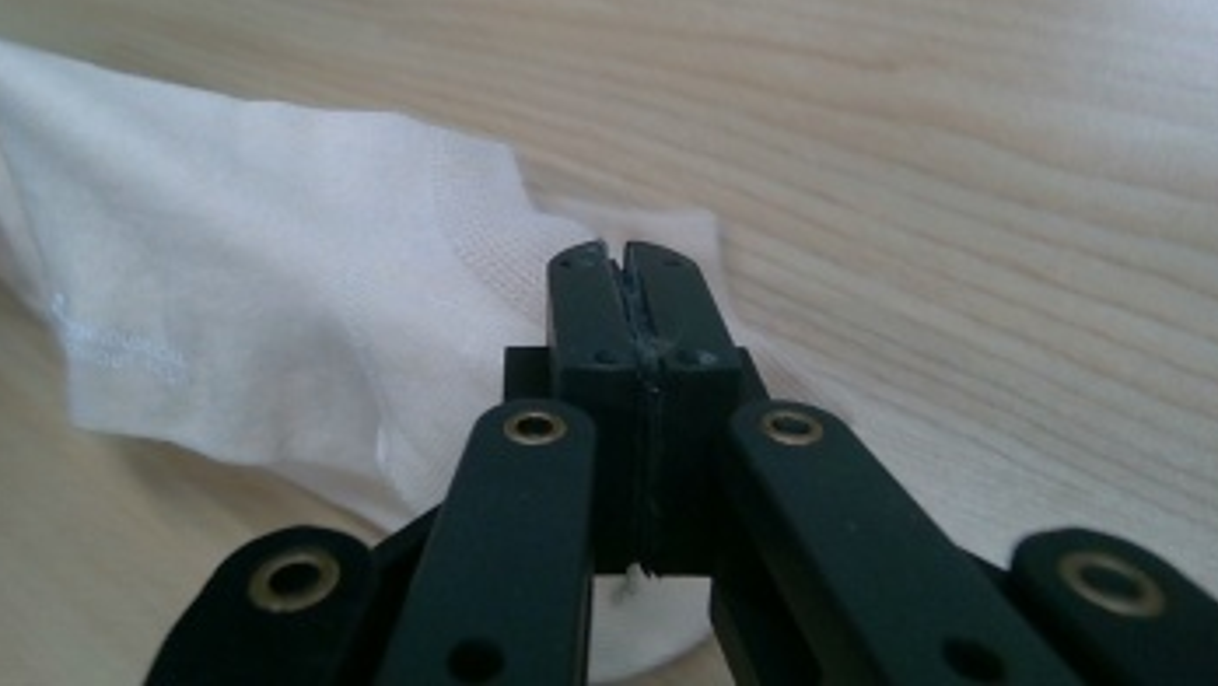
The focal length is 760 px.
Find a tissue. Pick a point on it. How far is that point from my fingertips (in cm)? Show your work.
Where the fingertips would meet: pixel (615, 309), depth ≈ 11.2 cm
Tissue: pixel (250, 320), depth ≈ 13.9 cm
Ahead = object depth - fingertip depth = 13.9 - 11.2 = 2.7 cm
Right of the fingertips ≈ -6.5 cm
Down from the fingertips ≈ 0.4 cm
Distance = sqrt(ahead^2 + right^2 + down^2) = sqrt(2.7^2 + (-6.5)^2 + 0.4^2) = 7.0 cm
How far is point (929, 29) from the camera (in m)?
0.19
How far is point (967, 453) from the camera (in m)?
0.14
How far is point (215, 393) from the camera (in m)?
0.14
